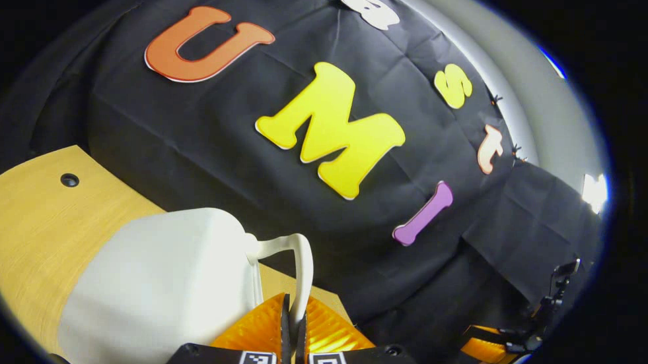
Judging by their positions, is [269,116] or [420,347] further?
[420,347]

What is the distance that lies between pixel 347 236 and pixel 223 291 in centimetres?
55.7

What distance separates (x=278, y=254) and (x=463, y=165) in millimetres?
790

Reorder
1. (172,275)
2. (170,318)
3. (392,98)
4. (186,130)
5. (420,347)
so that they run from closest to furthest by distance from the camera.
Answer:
1. (170,318)
2. (172,275)
3. (186,130)
4. (392,98)
5. (420,347)

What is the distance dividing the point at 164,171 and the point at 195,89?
0.809ft

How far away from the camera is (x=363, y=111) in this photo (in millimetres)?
545

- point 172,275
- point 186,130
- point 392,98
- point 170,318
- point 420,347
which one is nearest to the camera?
point 170,318

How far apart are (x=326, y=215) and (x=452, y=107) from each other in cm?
65.7

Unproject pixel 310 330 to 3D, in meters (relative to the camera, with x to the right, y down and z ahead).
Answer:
(-0.004, 0.082, 0.080)

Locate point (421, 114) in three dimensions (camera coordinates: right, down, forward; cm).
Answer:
(31.9, -25.7, 60.9)

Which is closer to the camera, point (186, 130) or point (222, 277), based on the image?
point (222, 277)

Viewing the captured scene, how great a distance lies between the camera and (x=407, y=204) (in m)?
0.66

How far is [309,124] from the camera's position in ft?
1.69

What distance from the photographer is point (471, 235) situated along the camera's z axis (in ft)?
2.61

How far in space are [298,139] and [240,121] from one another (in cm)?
15.1

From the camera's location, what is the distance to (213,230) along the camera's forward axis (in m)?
0.14

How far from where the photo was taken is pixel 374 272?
29.40 inches

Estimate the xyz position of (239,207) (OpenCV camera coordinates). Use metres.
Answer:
(-0.216, 0.071, 0.506)

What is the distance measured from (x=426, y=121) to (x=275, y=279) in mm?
740

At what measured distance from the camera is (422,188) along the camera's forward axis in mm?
670

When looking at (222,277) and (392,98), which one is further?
(392,98)

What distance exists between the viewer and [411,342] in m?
0.75

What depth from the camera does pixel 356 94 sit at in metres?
0.53
